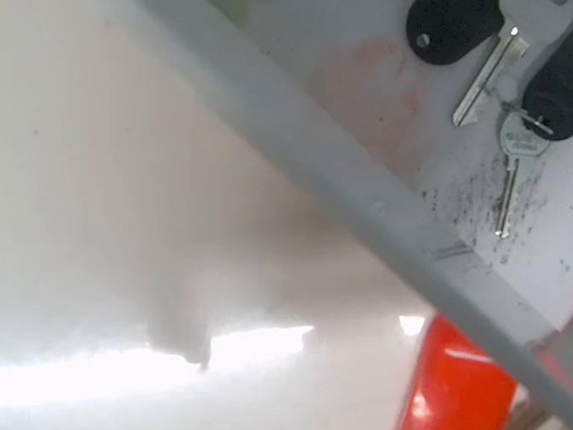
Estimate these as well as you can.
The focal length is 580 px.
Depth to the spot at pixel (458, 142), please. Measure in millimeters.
182 mm

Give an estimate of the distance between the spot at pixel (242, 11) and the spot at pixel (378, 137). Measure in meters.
0.055 m

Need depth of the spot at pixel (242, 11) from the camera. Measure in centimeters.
17.3 cm

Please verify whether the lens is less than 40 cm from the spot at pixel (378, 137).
yes

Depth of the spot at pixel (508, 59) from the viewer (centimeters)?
17.1 cm

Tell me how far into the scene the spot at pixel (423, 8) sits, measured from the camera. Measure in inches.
6.6 in

